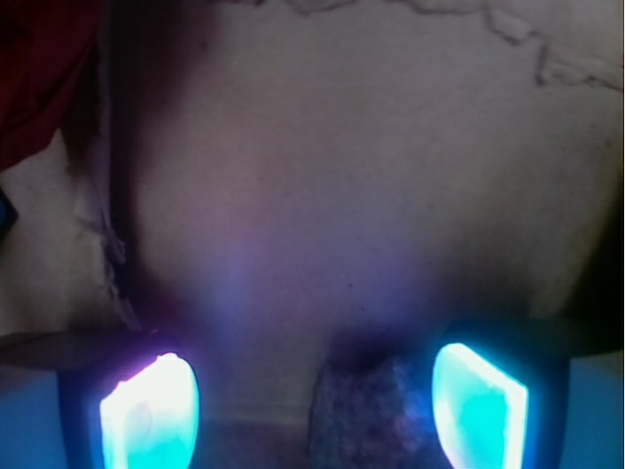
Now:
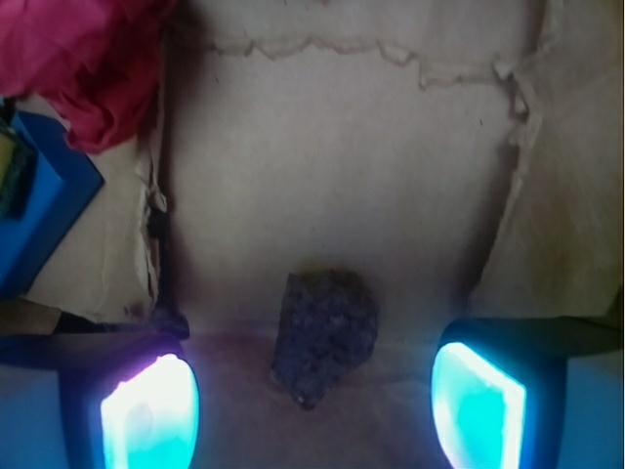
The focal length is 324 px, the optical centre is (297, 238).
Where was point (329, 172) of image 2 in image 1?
[384, 206]
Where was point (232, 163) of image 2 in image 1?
[229, 187]
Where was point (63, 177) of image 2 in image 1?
out of view
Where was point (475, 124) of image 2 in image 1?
[600, 145]
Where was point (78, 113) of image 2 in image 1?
out of view
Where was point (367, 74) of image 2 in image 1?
[460, 53]
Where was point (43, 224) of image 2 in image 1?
out of view
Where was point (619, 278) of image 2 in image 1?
out of view
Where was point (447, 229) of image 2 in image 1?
[542, 288]
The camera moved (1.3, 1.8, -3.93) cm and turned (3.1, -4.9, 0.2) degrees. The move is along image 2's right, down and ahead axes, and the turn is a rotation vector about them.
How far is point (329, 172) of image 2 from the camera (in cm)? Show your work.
In image 1: (384, 206)
Lens distortion: small
Corrected for the turn = (384, 206) rotated by (-3.1, 4.9, -0.2) degrees = (414, 223)
Parallax in x = 414 - 329 = 85 px
Pixels from centre = 414 - 297 = 117 px
Depth = (focal length · move right - pixels from centre · move ahead) / parallax = (324 · 1.3 - 117 · (-3.93)) / 85 = (421.2 - (-459.81)) / 85 = 881.01 / 85 = 10.4 cm
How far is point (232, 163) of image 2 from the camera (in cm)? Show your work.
In image 1: (229, 187)
Lens distortion: small
Corrected for the turn = (229, 187) rotated by (-3.1, 4.9, -0.2) degrees = (258, 206)
Parallax in y = 206 - 163 = 43 px
Pixels from centre = 206 - 238 = -32 px
Depth = (focal length · move down - pixels from centre · move ahead) / parallax = (324 · 1.8 - (-32) · (-3.93)) / 43 = (583.2 - 125.76) / 43 = 457.44 / 43 = 10.6 cm
